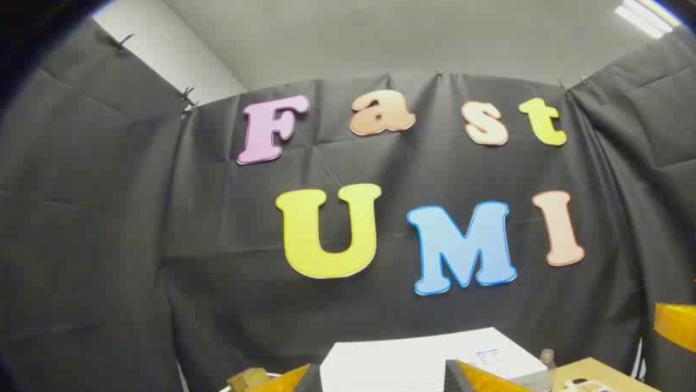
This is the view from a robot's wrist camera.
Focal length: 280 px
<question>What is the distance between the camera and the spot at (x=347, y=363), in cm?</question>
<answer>49.1 centimeters</answer>
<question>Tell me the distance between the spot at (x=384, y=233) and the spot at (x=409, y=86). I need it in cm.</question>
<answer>80.1 centimeters</answer>
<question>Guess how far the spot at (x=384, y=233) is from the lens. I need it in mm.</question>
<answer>845 millimeters</answer>
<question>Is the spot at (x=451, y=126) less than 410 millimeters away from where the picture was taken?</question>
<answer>no</answer>
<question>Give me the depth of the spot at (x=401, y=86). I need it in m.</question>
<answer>1.165 meters</answer>
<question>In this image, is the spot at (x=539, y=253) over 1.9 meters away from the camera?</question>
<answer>no</answer>
